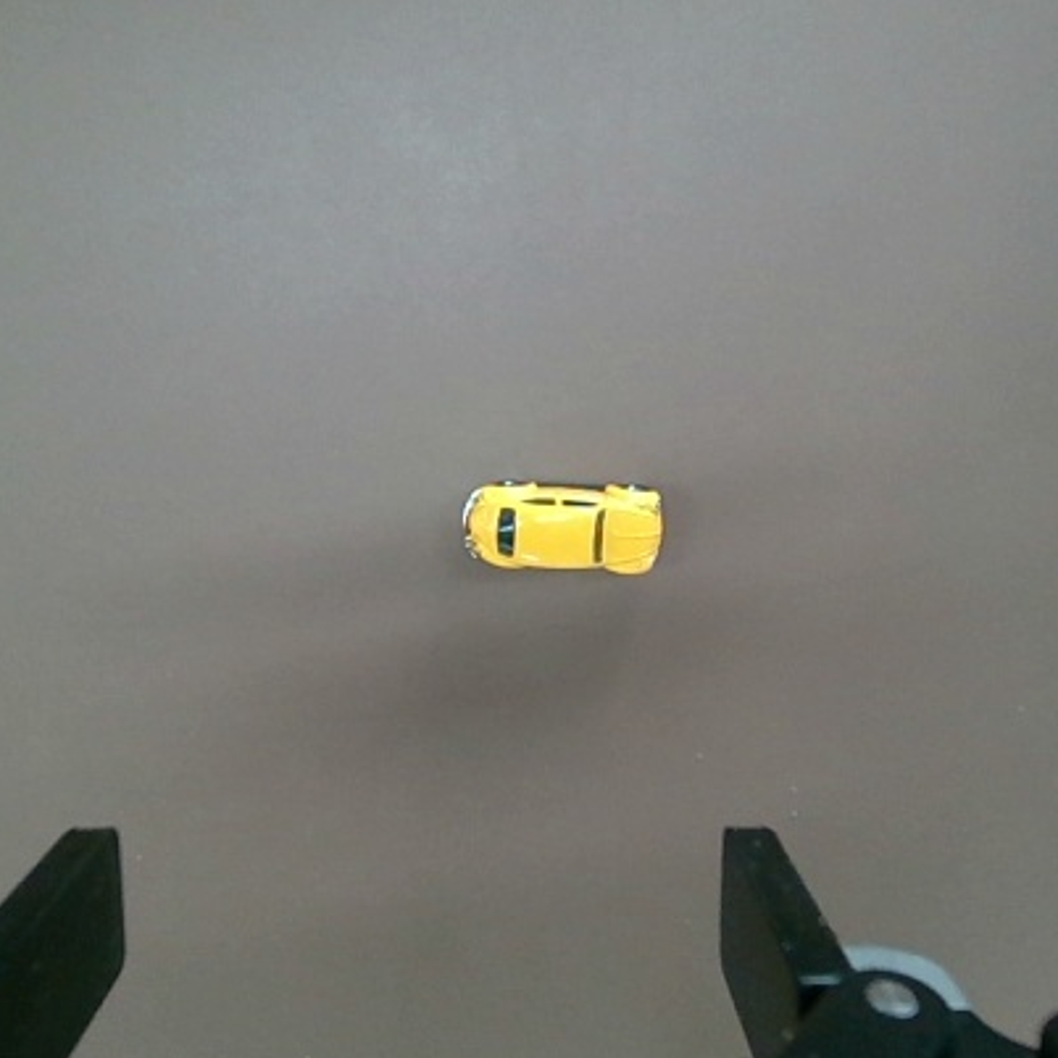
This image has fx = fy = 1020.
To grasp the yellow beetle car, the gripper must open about 4.3 cm.
